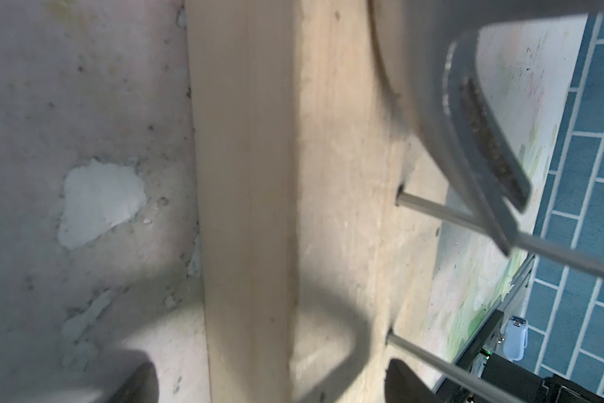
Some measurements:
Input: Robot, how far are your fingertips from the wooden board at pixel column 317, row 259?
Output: 1.6 inches
